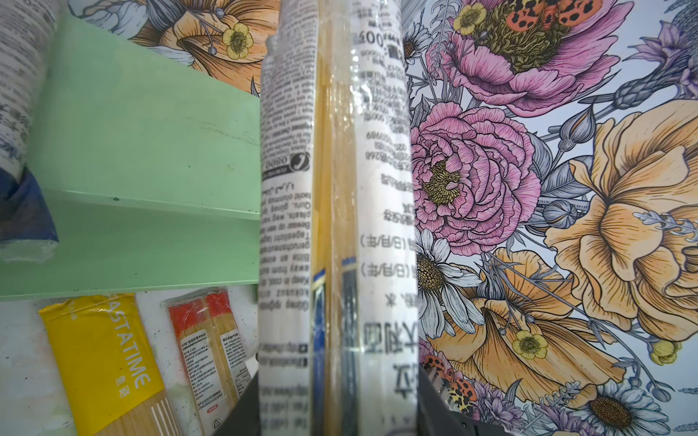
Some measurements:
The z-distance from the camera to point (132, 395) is 11.4 in.
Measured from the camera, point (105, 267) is 10.4 in away.
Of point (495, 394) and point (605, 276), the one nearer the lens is point (605, 276).
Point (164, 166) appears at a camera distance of 8.1 in.
